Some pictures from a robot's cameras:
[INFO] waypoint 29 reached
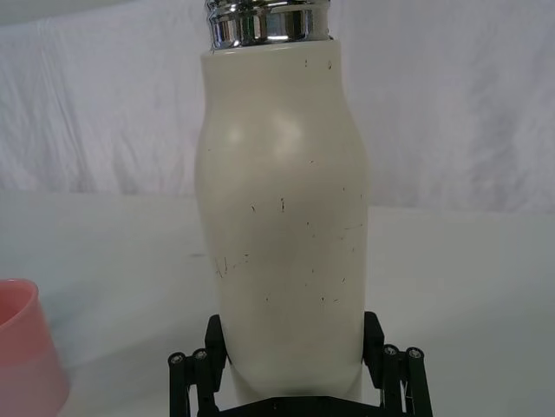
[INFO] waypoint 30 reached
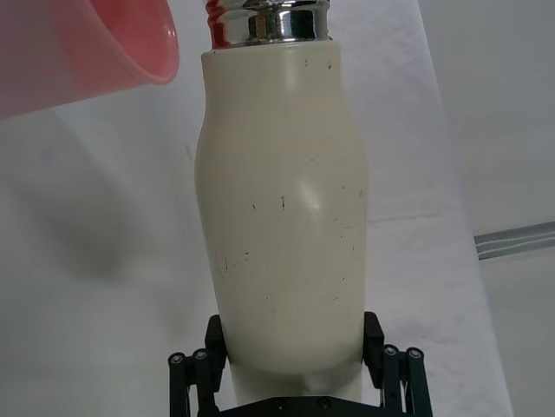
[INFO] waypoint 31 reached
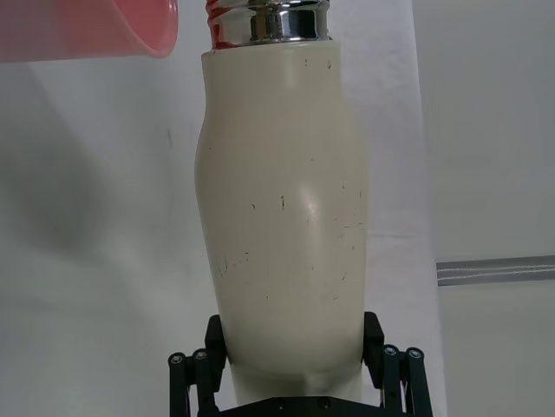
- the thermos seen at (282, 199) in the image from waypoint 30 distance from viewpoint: 10.9 centimeters
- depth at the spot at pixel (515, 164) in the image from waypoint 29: 46.4 centimeters
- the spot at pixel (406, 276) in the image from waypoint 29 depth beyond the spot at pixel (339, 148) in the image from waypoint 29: 22.3 centimeters
